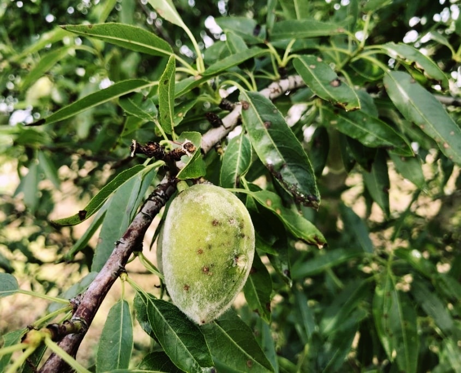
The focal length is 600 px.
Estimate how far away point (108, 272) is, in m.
0.182
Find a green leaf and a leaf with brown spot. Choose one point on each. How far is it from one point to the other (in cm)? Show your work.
Green leaf: pixel (95, 100), depth ≈ 21.1 cm
Leaf with brown spot: pixel (326, 82), depth ≈ 21.8 cm
Offset across the image ≈ 8.3 cm
Depth offset = 21.8 - 21.1 = 0.7 cm
Total distance = sqrt(offset across the image^2 + depth offset^2) = sqrt(8.3^2 + 0.7^2) = 8.3 cm
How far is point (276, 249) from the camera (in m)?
0.216
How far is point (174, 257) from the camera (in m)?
0.180
